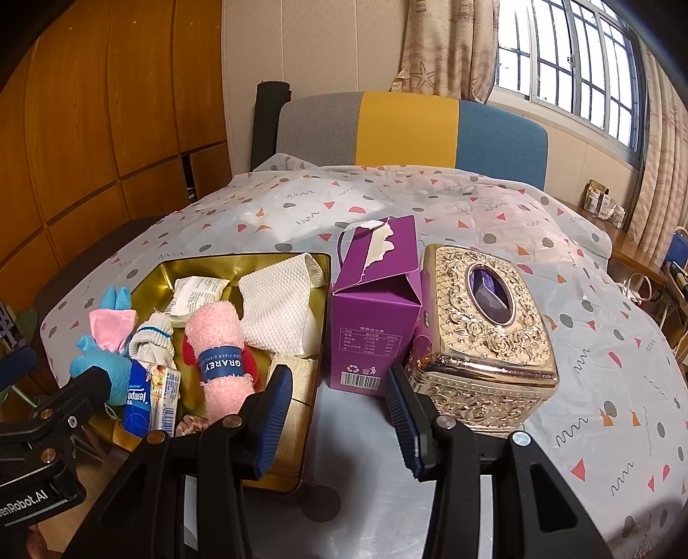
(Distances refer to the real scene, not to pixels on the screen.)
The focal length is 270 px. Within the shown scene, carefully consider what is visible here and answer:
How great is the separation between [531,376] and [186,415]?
0.281 meters

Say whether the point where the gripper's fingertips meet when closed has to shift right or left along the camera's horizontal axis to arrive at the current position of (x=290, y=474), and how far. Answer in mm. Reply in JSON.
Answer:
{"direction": "left", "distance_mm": 31}

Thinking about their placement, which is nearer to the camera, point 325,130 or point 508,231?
point 508,231

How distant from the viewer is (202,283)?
1.069 ft

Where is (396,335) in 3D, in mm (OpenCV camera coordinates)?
(42, 25, 186)

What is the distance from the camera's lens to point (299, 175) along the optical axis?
0.813 m

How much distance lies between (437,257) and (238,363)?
209mm

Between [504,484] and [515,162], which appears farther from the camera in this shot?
[515,162]

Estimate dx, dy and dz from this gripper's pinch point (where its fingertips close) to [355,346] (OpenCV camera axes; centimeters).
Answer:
(1.2, -0.1, 7.0)

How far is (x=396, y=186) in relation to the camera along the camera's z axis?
0.783 m

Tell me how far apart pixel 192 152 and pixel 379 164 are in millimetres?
991

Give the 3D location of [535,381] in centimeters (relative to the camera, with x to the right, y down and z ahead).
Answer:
(13.7, 5.6, 14.0)

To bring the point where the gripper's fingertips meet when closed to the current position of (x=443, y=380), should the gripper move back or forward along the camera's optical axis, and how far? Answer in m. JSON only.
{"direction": "forward", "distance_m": 0.029}

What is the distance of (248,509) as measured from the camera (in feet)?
0.498

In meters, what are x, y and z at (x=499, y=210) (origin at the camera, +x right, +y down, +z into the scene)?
(0.401, -0.224, 0.538)

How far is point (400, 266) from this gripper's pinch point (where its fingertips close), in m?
0.076

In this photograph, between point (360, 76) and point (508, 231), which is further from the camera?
point (360, 76)

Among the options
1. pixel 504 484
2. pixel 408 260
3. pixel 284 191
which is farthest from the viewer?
pixel 284 191

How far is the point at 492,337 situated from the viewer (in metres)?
0.162

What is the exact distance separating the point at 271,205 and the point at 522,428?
2.072 ft

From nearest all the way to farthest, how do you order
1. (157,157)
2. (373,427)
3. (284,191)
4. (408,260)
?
(408,260)
(373,427)
(284,191)
(157,157)

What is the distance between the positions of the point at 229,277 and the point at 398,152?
821mm

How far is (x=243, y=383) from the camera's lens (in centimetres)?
19.8

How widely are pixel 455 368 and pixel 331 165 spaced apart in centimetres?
101.5

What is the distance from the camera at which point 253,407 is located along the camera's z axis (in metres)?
0.082

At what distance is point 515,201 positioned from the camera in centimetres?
56.4

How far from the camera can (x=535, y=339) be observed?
15.9 centimetres
